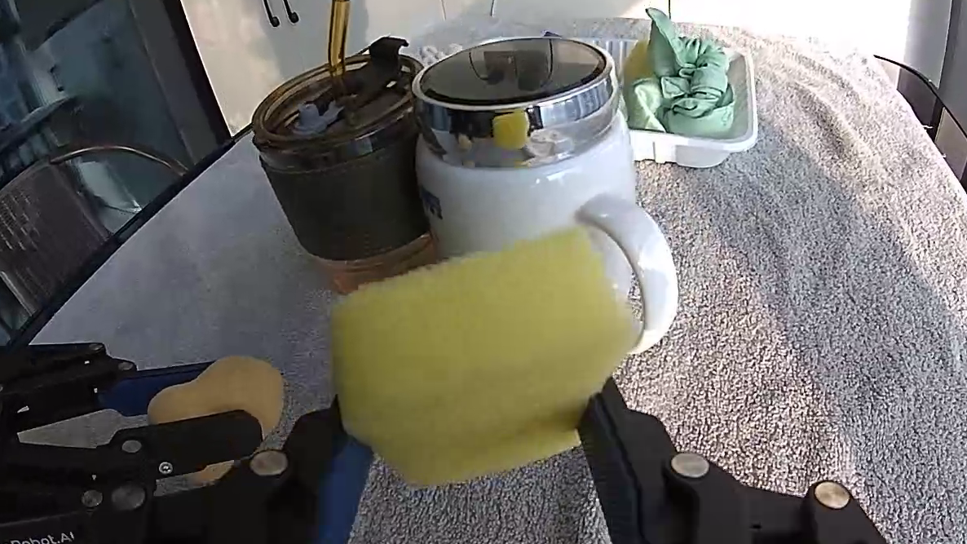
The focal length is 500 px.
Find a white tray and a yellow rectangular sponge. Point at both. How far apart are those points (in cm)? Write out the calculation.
White tray: at (688, 147), depth ≈ 29.6 cm
Yellow rectangular sponge: at (476, 351), depth ≈ 9.1 cm
Difference in the image plane ≈ 15.8 cm
Depth difference = 29.6 - 9.1 = 20.5 cm
Distance = √(difference in the image plane² + depth difference²) = √(15.8² + 20.5²) = 25.9 cm
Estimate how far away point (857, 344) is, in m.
0.18
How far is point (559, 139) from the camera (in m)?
0.16
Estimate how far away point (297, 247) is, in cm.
32.1
